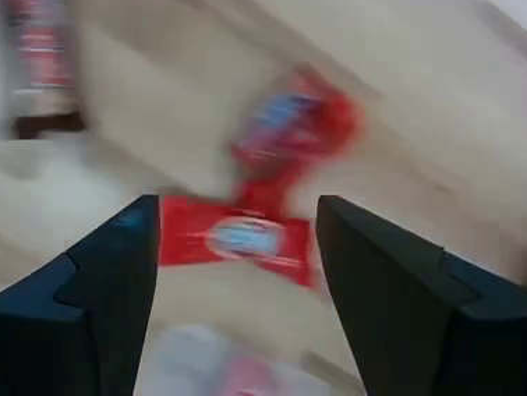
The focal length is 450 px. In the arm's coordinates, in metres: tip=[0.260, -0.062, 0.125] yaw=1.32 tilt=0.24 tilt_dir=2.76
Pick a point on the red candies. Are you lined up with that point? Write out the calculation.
Red candies: pixel (237, 236)
Where the gripper would land: (220, 150)
Offset right in the picture ≈ 0.009 m
Offset up in the picture ≈ -0.043 m
Picture right, in the arm's axes = (cos(yaw), sin(yaw)) = (cos(1.32), sin(1.32)) = (0.248, 0.969)
Picture up, in the arm's axes = (-sin(yaw), cos(yaw)) = (-0.969, 0.248)
Move = offset right · picture right + offset up · picture up = 0.009 · (0.248, 0.969) + (-0.043) · (-0.969, 0.248) = (0.044, -0.002) m
Goal = tip + move = (0.260, -0.062) + (0.044, -0.002) = (0.304, -0.064) m
Length of the move = √(0.044² + (-0.002)²) = 0.044 m
Lined up (within 0.02 m)? 0.044 ≥ 0.02, so no
